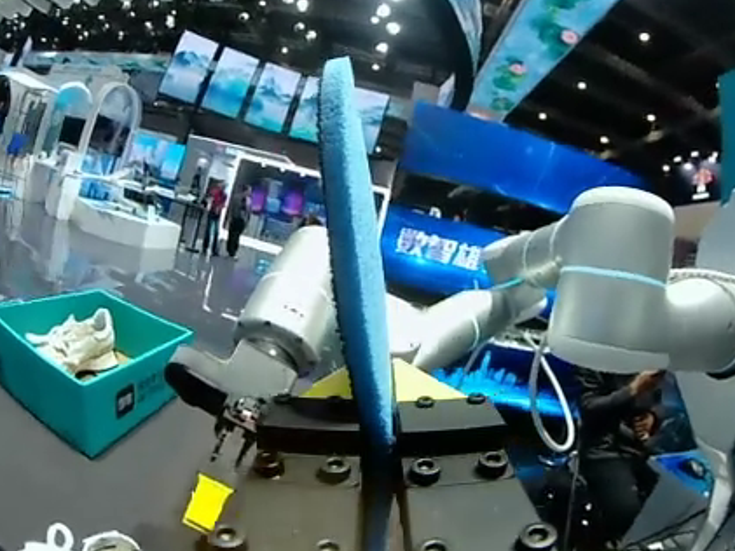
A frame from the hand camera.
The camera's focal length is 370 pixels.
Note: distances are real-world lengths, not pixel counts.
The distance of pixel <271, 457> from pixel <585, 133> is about 23.0 ft.
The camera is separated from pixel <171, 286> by 12.4 ft.
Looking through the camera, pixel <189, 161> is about 18.6 ft away.
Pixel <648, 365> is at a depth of 0.9 ft.
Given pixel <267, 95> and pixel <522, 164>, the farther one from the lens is pixel <267, 95>.
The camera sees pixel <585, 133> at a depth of 17.6 ft.
